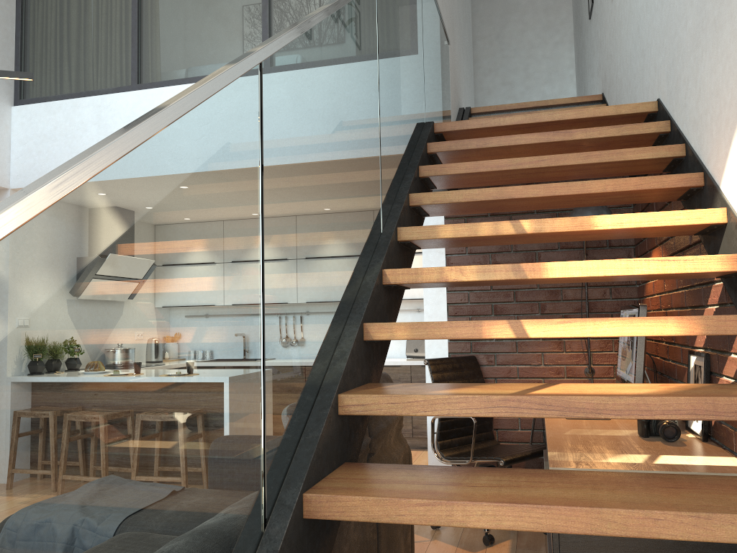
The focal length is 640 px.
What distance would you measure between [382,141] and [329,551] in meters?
1.45

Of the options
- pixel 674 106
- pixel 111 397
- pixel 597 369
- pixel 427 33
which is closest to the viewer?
pixel 111 397

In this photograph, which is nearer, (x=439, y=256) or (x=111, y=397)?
(x=111, y=397)

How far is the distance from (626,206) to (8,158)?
15.8 feet

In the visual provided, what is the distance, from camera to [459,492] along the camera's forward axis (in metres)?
1.30

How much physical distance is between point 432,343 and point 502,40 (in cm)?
563

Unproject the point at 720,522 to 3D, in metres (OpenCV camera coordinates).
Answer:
(0.62, 0.43, 1.12)

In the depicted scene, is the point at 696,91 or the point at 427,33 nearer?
the point at 696,91

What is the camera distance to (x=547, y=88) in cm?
828

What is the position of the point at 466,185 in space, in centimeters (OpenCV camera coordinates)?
(47, -43, 305)

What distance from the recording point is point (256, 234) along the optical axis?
125 centimetres

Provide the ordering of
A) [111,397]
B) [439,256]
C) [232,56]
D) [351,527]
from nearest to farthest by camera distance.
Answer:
[111,397] → [351,527] → [439,256] → [232,56]

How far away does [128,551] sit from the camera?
83 cm

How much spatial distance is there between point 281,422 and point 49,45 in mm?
5245

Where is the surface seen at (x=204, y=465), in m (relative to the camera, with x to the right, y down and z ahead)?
(-0.26, 0.30, 1.02)

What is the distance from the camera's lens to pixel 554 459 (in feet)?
7.03

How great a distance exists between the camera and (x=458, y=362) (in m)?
4.08

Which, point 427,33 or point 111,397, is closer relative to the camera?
point 111,397

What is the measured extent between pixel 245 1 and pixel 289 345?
14.0 ft

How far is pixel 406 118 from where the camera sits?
2.85m

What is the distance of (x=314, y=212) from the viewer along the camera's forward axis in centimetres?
159

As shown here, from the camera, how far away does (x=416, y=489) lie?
1.33 m

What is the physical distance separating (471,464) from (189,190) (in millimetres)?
3615
